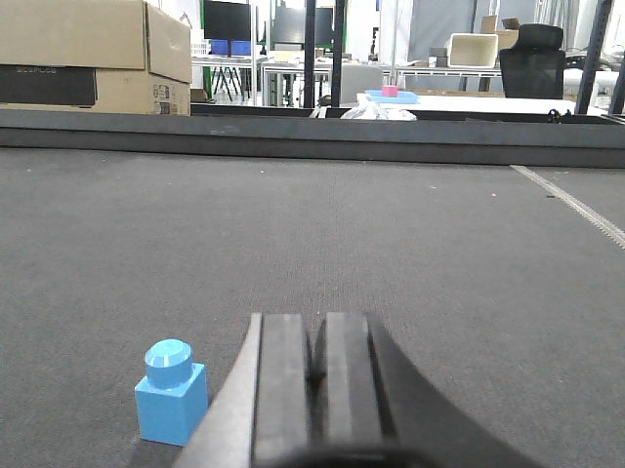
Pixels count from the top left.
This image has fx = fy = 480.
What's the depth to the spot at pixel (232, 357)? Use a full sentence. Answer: The range from the camera to the spot at pixel (232, 357) is 37.2 cm.
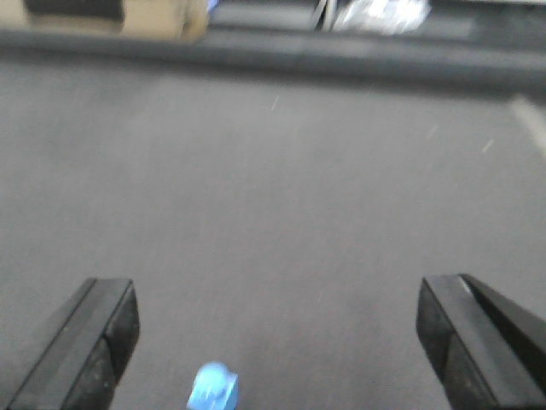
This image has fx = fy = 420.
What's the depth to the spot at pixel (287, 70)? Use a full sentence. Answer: The range from the camera to the spot at pixel (287, 70) is 95.0 cm.
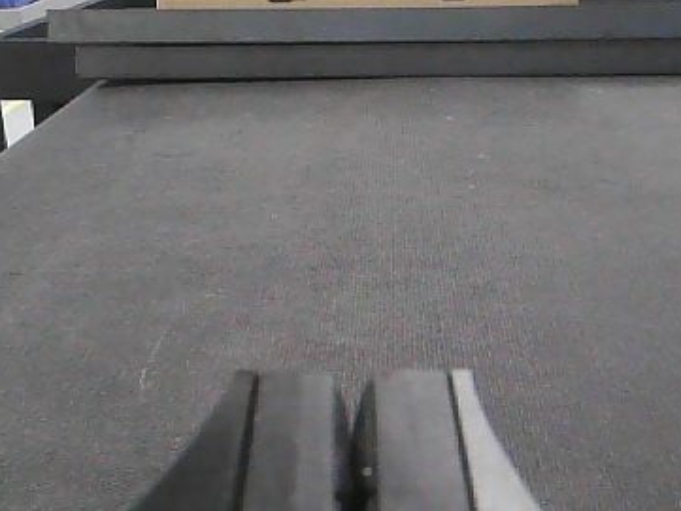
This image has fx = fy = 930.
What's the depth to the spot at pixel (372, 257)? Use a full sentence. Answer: The range from the camera to the spot at pixel (372, 257) is 56.2 cm.
